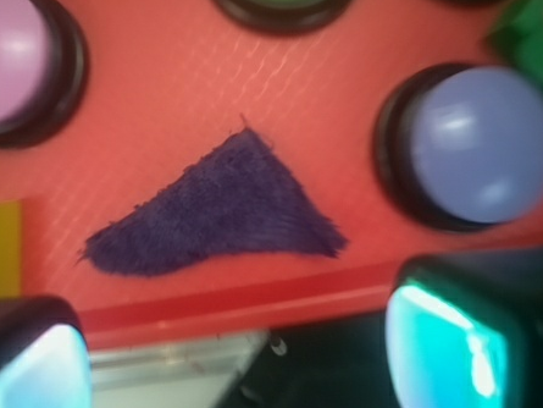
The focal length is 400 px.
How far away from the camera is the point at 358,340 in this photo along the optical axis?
0.665 feet

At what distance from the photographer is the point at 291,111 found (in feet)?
0.695

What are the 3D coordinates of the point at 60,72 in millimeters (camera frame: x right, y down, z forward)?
(-101, -63, 181)

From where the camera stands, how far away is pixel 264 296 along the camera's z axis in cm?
20.7

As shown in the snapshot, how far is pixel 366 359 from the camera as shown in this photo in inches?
7.87

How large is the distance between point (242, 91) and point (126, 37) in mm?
69

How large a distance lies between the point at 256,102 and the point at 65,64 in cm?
9.8

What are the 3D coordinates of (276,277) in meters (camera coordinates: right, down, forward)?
(0.003, 0.039, 0.214)

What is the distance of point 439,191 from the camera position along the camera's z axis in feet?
0.628

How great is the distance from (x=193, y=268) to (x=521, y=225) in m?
0.179

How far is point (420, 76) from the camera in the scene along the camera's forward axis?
203mm

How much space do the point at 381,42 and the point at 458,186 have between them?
0.087m

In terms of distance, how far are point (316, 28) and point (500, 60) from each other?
0.343ft

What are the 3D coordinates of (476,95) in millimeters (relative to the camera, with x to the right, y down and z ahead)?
(96, -50, 188)

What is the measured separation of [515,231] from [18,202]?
267 millimetres

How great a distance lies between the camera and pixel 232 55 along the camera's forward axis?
0.208 metres

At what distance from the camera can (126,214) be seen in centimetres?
20.6

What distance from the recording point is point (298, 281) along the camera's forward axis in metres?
0.212
